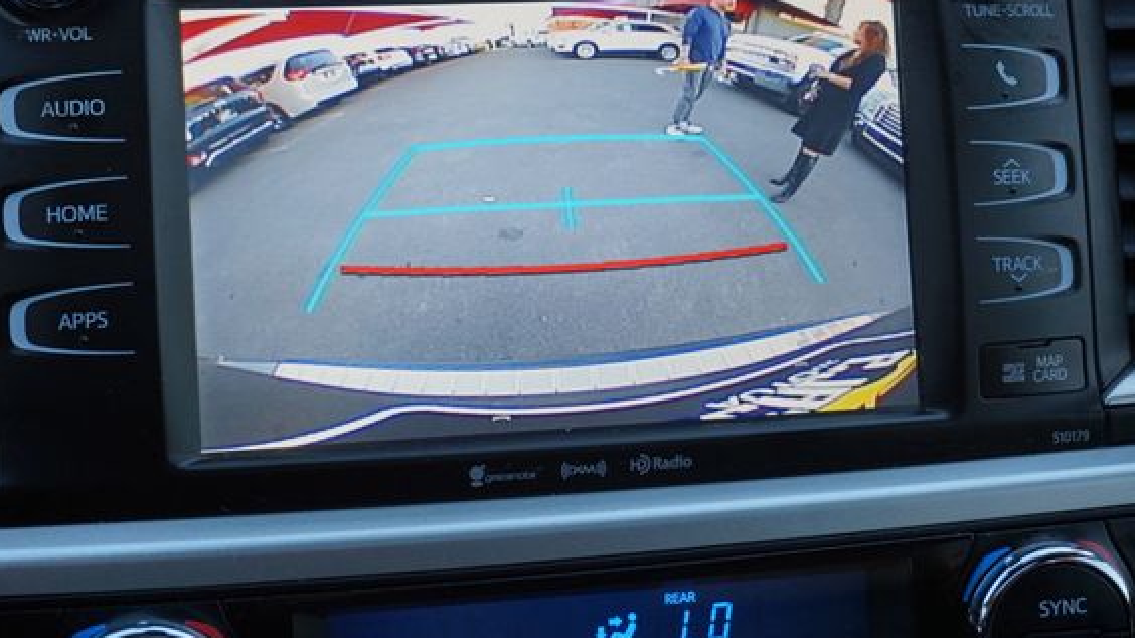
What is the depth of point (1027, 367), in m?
0.420
